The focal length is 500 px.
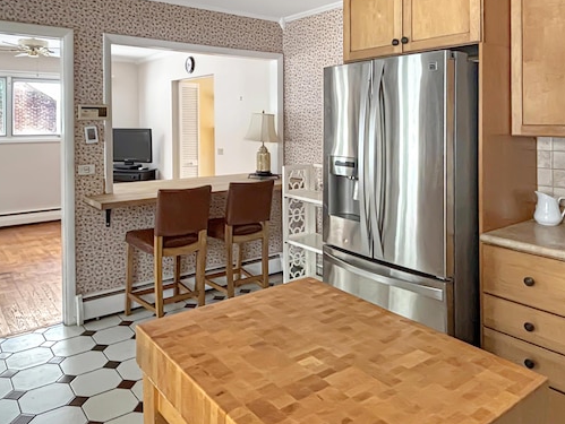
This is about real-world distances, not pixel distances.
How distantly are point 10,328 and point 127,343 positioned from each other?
3.20 ft

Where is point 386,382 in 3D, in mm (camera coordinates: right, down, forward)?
(234, 384, 1127)

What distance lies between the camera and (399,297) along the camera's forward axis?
2.68m

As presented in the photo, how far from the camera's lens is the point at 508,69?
2526 mm

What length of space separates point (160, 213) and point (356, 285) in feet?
4.76

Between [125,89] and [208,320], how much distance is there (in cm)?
749

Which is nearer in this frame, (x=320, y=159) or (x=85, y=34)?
(x=85, y=34)

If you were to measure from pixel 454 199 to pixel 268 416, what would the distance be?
1.70 metres

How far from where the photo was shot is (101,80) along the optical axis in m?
3.77

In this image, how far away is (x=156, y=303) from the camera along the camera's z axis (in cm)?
367

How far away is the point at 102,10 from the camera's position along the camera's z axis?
373 cm

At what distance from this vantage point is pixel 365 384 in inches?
44.0

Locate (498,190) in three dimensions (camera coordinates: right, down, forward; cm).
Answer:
(108, -11, 252)

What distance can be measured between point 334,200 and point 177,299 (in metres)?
1.55

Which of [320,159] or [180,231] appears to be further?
[320,159]

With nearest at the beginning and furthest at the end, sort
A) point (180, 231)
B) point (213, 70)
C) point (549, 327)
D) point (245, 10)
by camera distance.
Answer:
point (549, 327)
point (180, 231)
point (245, 10)
point (213, 70)

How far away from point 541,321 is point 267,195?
2400 mm

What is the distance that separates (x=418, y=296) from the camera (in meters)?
2.57

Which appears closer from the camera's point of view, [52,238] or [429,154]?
[429,154]

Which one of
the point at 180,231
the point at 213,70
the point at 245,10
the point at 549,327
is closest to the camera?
the point at 549,327

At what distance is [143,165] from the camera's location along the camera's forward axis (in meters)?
8.11

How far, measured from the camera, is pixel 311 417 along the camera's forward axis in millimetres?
993

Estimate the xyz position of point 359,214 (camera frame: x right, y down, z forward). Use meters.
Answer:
(0.44, 0.01, 2.90)
